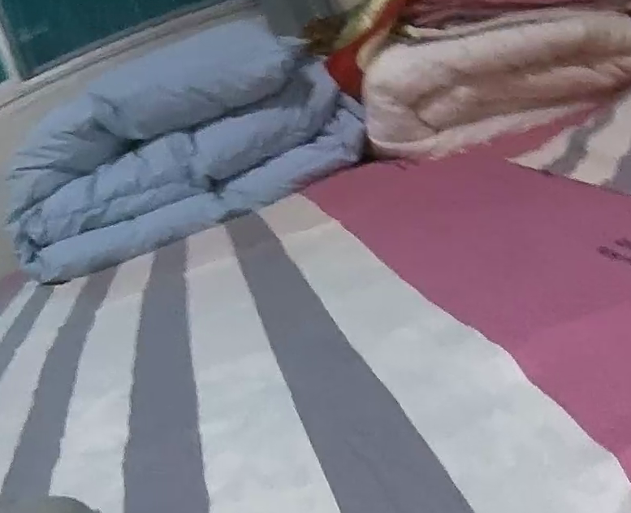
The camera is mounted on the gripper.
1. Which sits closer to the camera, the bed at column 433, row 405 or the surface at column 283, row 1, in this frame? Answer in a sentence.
Of the bed at column 433, row 405 and the surface at column 283, row 1, the shallower in depth is the bed at column 433, row 405.
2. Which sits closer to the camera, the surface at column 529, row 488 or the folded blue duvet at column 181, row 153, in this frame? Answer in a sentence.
Of the surface at column 529, row 488 and the folded blue duvet at column 181, row 153, the shallower in depth is the surface at column 529, row 488.
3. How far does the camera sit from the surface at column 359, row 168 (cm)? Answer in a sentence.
Along the camera's viewing axis, the surface at column 359, row 168 is 89.2cm out.
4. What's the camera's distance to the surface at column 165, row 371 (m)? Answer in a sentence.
The surface at column 165, row 371 has a depth from the camera of 0.440m.
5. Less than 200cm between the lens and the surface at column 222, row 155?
yes
